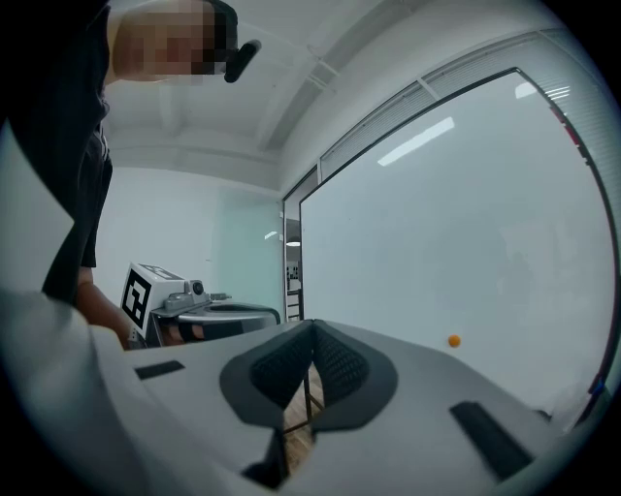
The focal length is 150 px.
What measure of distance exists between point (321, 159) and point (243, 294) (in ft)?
5.76

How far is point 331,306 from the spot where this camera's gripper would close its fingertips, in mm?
594

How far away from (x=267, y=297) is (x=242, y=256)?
0.62 m

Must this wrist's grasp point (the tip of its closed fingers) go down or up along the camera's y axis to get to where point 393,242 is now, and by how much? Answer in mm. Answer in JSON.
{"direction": "up", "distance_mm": 69}

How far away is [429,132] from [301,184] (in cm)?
156.3

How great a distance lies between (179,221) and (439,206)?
2157 millimetres

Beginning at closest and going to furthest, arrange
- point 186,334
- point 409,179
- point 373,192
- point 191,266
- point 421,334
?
point 186,334 < point 421,334 < point 409,179 < point 373,192 < point 191,266

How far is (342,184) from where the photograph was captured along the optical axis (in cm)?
62.2

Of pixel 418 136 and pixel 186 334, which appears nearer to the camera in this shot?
pixel 186 334

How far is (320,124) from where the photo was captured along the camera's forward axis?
1.32 m

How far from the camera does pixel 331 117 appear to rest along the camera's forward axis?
1186mm

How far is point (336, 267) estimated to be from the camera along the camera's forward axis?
2.094 ft

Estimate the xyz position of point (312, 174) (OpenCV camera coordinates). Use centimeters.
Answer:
(1.1, -82.8, 155.9)

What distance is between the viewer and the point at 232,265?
1.61m

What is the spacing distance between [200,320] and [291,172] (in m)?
2.01

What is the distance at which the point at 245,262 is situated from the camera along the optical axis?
1.69 metres

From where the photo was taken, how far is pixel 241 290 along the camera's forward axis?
64.33 inches

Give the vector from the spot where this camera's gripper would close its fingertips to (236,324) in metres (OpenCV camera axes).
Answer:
(-0.066, 0.021, 0.017)

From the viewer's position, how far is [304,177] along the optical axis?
1598mm

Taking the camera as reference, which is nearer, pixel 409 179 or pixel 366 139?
pixel 409 179

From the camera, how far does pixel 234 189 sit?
171.4 centimetres

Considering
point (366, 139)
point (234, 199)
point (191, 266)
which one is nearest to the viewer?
point (366, 139)

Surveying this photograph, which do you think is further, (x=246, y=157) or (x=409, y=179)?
(x=246, y=157)

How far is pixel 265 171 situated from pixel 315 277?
81.05 inches

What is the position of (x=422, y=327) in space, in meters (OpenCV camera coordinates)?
(0.312, 0.227, 0.324)

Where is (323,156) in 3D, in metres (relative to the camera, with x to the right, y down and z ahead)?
(0.114, -0.895, 1.294)

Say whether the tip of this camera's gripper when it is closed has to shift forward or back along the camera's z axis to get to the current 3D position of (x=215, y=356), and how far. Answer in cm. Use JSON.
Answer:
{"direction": "back", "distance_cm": 5.8}
